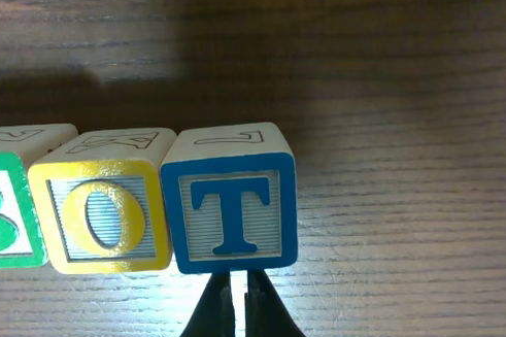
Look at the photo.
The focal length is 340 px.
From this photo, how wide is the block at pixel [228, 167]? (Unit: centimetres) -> 2.9
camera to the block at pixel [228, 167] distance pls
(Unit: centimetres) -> 7.3
